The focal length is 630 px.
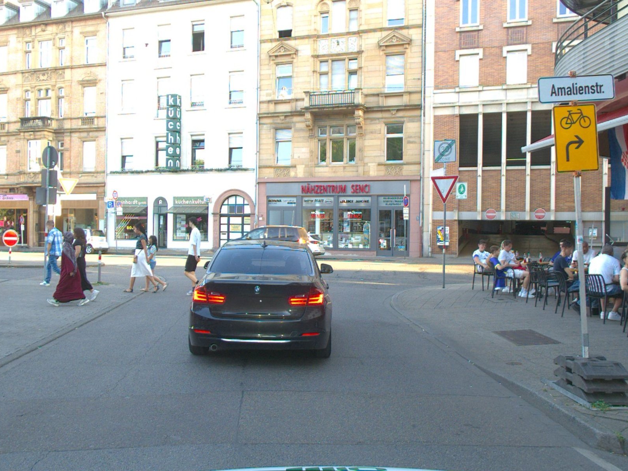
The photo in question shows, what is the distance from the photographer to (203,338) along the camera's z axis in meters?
7.10

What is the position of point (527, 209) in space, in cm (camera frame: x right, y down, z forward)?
(1190, -139, 3549)

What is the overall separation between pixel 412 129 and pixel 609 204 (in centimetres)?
2352

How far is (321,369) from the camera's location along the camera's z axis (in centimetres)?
721

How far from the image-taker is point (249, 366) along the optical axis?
7101mm

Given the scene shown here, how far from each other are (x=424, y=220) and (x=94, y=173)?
23.8 m

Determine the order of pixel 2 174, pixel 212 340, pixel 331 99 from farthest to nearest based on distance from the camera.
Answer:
pixel 2 174 → pixel 331 99 → pixel 212 340

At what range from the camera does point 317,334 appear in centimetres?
712

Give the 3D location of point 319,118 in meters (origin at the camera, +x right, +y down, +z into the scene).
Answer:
(0.35, -6.99, 39.73)

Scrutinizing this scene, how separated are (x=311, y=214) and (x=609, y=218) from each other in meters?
28.7

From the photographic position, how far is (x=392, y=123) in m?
38.5

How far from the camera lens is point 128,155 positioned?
44.6m

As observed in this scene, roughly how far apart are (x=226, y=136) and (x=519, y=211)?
19005 millimetres

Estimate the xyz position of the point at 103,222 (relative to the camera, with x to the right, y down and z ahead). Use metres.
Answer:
(-14.99, -0.88, 44.99)

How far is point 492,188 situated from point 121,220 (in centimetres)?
2564

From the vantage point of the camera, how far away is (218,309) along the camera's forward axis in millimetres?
7132

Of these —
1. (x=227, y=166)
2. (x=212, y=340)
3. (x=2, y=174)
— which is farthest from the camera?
(x=2, y=174)

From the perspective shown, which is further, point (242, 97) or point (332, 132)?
point (242, 97)

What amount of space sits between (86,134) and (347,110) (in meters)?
19.9

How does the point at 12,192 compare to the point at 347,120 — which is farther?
the point at 12,192

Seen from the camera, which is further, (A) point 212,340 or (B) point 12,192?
(B) point 12,192

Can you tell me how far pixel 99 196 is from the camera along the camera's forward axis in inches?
1775

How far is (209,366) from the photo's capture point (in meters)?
7.29
